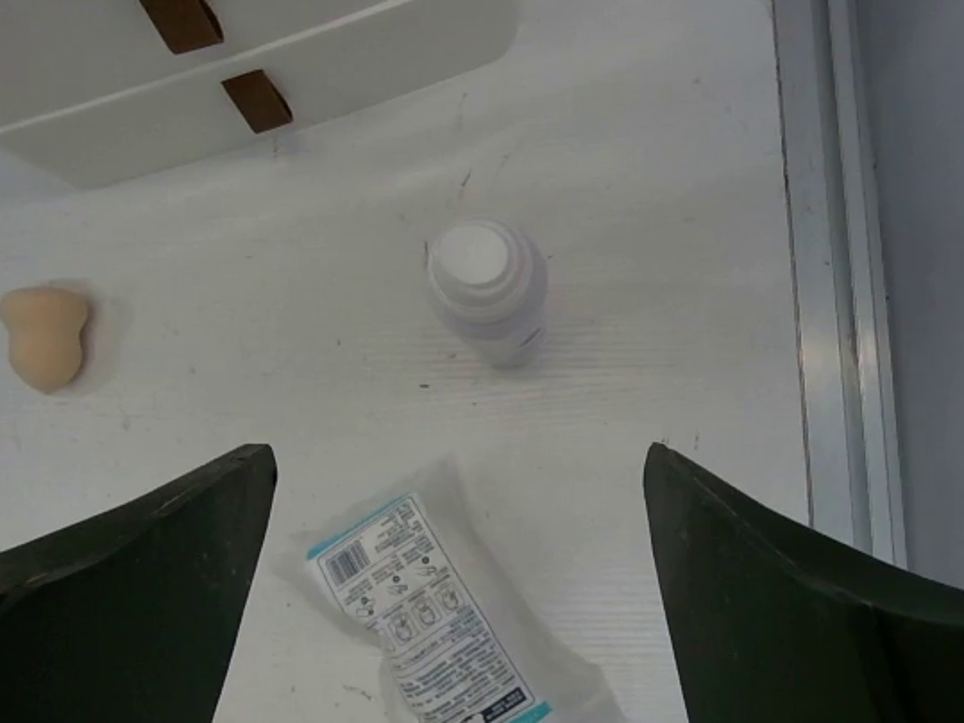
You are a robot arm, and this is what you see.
### Would the fingertips end up beyond the drawer box at (428, 36) if the gripper moved forward exactly 600 millimeters?
yes

### Is the gripper to the left or right of the drawer box at (428, 36) in the image?
right

